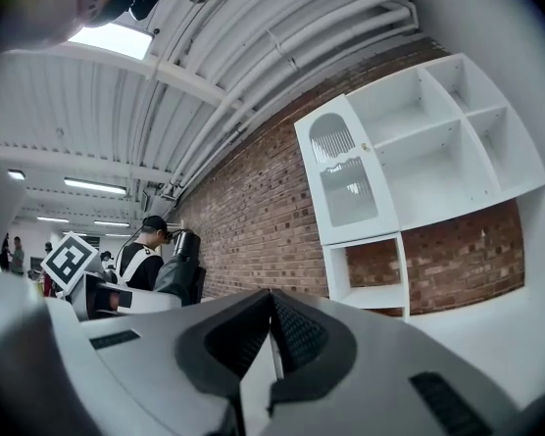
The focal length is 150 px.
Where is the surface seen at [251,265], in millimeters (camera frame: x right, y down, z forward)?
(-190, 423, 1291)

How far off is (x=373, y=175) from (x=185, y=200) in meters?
3.091

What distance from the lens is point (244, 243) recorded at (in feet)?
4.504

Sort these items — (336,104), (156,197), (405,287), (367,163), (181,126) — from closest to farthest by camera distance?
(405,287), (367,163), (336,104), (181,126), (156,197)

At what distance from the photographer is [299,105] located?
107.1 cm

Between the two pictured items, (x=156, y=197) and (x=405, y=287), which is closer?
(x=405, y=287)

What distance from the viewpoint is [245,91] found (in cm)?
118.4

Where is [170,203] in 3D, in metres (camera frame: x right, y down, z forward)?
(-2.347, -0.339, 3.010)

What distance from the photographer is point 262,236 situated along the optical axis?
123.1 cm

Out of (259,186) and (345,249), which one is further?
(259,186)

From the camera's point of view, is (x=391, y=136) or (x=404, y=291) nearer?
(x=404, y=291)

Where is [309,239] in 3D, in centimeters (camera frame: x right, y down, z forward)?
(24.0, 14.1, 94.7)

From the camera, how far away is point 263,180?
4.186 feet

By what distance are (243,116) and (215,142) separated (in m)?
0.457

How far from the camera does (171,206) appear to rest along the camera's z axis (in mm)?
3036

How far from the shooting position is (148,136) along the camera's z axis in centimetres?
153.9

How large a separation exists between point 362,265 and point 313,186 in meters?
0.508

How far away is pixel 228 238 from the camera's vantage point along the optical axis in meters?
1.555

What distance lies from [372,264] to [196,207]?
2.417 m

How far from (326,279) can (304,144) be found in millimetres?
775

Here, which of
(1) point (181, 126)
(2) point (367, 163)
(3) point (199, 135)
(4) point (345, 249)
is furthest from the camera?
(1) point (181, 126)

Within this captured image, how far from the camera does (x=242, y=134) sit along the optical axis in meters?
1.479

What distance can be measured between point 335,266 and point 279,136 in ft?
3.656
